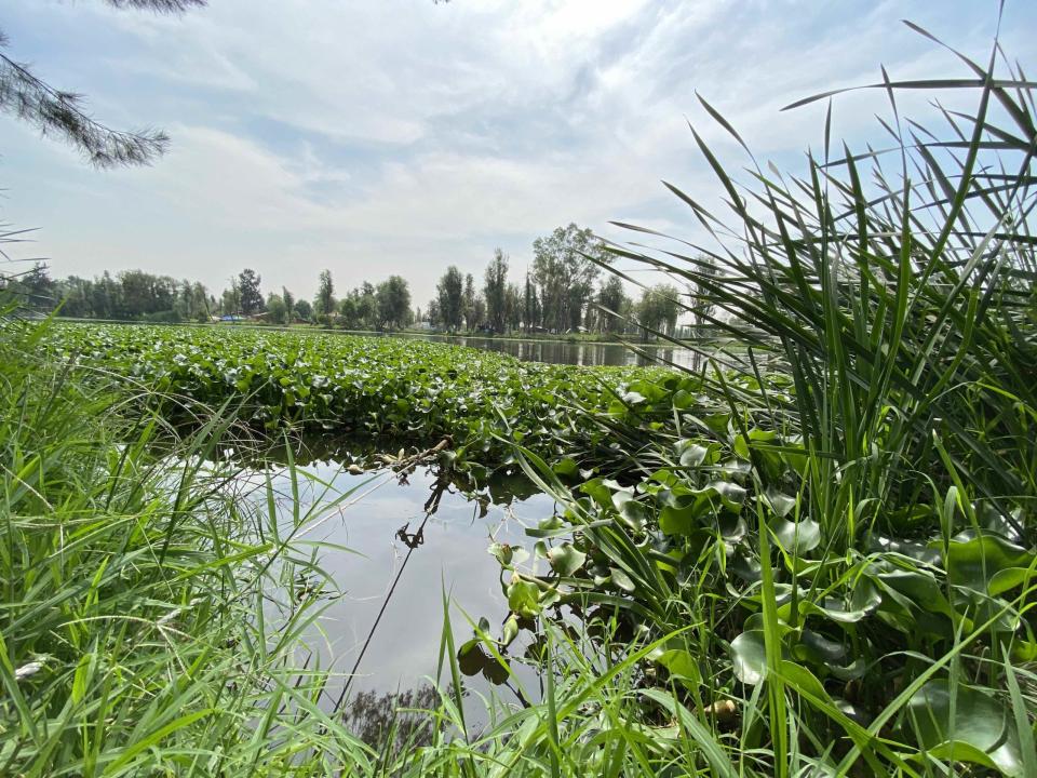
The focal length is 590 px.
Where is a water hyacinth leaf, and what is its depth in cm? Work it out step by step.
Position in the image: (844, 608)
Edge pixels: (799, 613), (881, 598)
Span in pixels = sqrt((881 - 799)**2 + (613 - 598)**2) = 83 px
Physical span ~ 11.0 cm
Distance = focal length * physical span / span in pixels = 590 * 11.0 / 83 = 78.2 cm
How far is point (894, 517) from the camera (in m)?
0.901
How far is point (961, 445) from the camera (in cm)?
95.7
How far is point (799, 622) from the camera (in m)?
0.784
